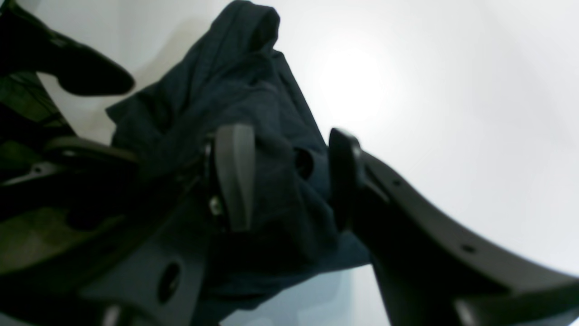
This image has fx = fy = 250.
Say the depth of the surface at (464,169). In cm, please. 19.1 cm or so.
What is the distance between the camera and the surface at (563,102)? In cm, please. 19.7 cm from the camera.
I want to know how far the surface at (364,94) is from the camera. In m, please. 0.213 m or so.
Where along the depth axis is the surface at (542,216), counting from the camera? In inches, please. The camera is 7.0 in from the surface at (542,216).
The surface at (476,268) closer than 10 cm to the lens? Yep
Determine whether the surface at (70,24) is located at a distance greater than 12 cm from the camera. Yep
